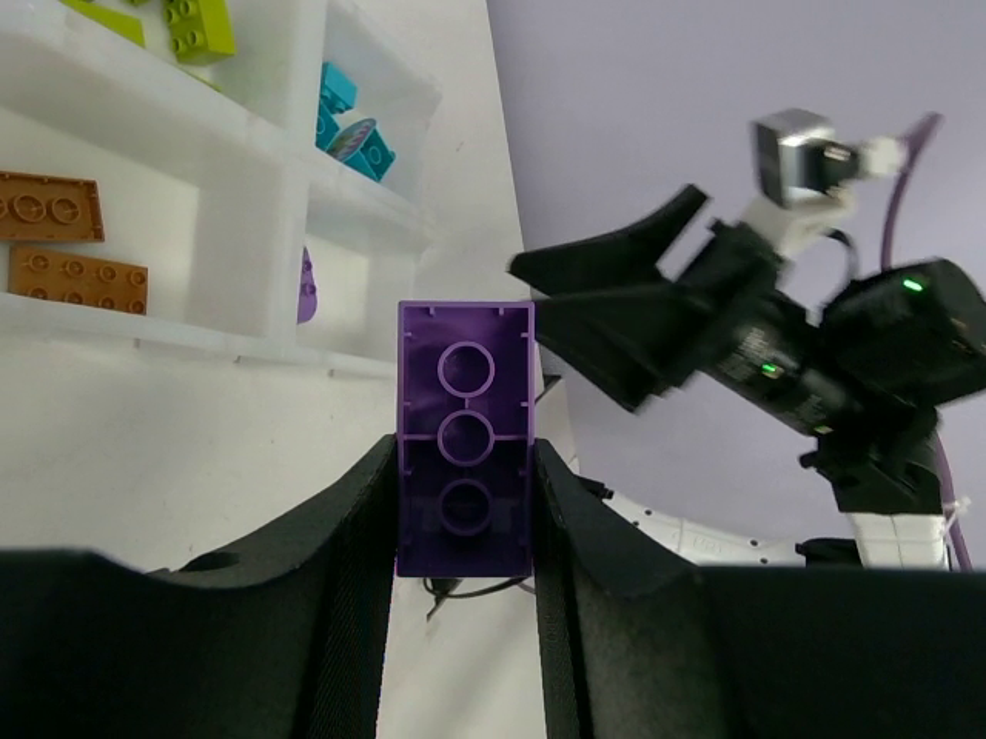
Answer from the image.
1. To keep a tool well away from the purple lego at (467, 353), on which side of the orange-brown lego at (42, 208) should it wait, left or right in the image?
left
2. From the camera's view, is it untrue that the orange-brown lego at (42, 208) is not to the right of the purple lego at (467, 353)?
no
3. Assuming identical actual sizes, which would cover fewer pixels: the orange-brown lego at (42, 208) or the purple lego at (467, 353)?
the orange-brown lego
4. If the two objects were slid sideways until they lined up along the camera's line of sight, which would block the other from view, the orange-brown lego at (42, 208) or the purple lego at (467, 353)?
the purple lego
